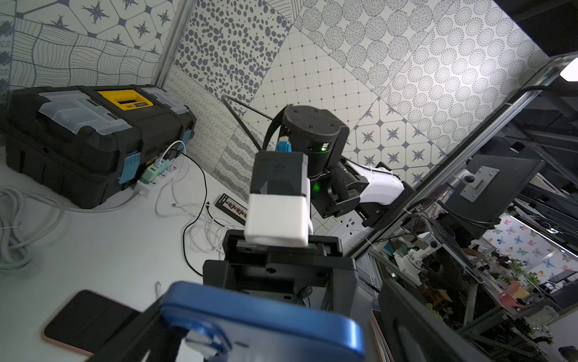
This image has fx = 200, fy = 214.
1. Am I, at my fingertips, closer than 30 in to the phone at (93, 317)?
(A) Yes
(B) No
A
